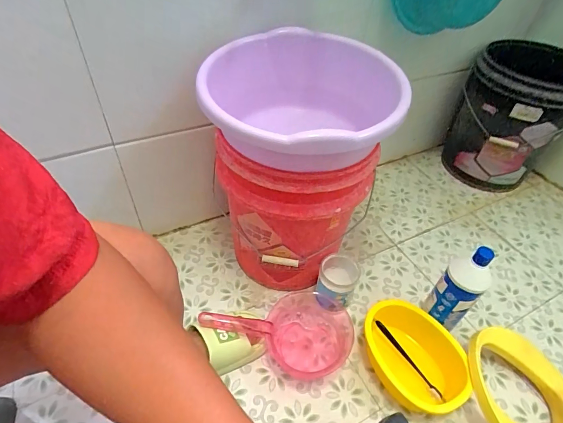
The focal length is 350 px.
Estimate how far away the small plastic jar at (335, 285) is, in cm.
77.4
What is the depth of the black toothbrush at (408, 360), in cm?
69.5
